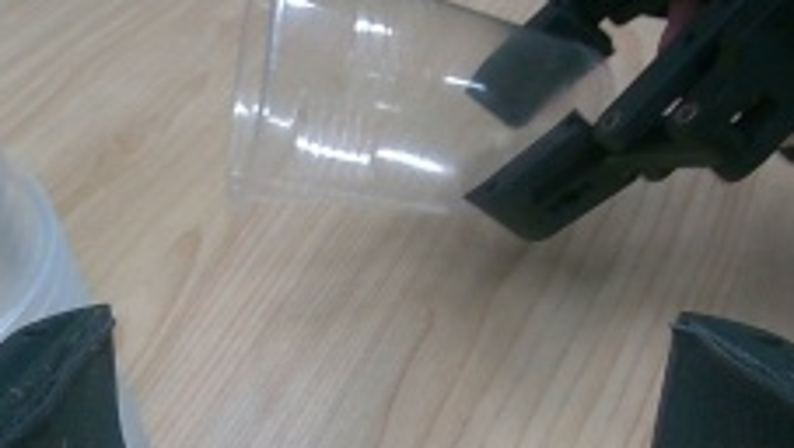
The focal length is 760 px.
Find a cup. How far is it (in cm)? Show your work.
Location: (383, 117)
Endpoints: (371, 200), (443, 3)
Span in the image = sqrt((443 - 371)^2 + (200 - 3)^2) = 210 px
Physical span: about 5.4 cm
Distance from the camera = focal length * physical span / span in the image = 760 * 5.4 / 210 = 19.5 cm
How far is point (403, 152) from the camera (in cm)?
19.6
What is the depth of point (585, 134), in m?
0.183
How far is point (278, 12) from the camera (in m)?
0.177
